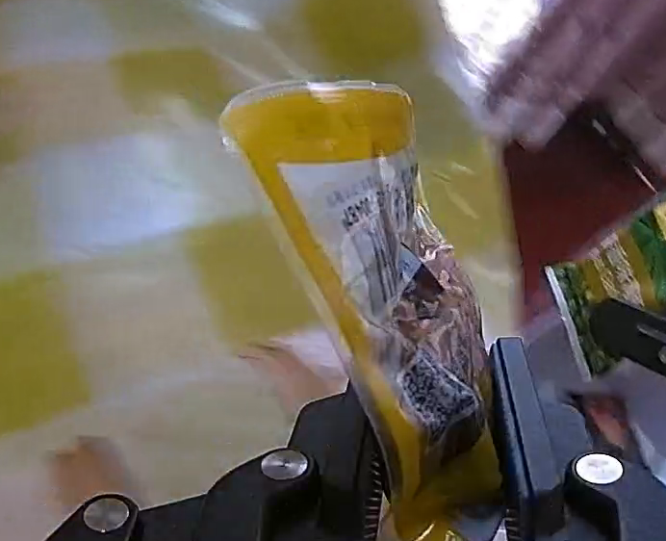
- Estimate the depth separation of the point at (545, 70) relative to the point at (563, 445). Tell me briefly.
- 99.5 cm, approximately.
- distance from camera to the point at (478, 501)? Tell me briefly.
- Roughly 9.4 cm from the viewpoint.
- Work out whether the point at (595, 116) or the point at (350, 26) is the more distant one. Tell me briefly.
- The point at (595, 116).
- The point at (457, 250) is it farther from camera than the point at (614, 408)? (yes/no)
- No
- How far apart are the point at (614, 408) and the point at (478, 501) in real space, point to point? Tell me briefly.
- approx 40.9 cm
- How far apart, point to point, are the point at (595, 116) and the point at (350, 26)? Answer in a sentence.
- I get 157.8 cm.
